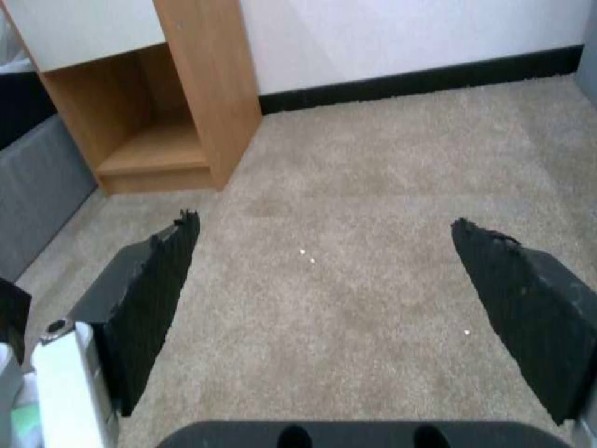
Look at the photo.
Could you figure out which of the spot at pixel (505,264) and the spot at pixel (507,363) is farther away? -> The spot at pixel (507,363).
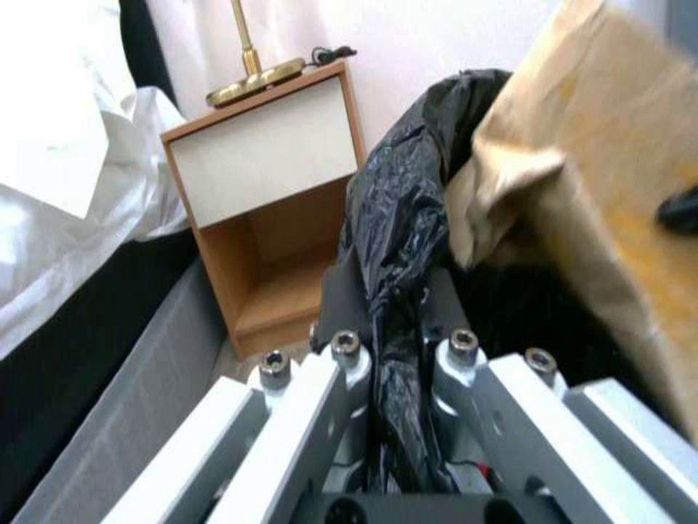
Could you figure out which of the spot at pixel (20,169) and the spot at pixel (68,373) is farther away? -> The spot at pixel (68,373).
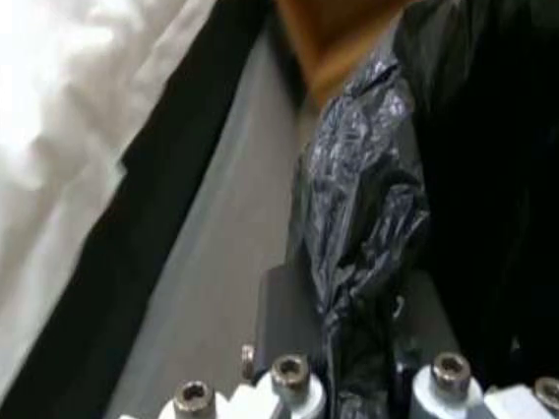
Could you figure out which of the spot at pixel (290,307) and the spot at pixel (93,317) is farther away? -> The spot at pixel (93,317).
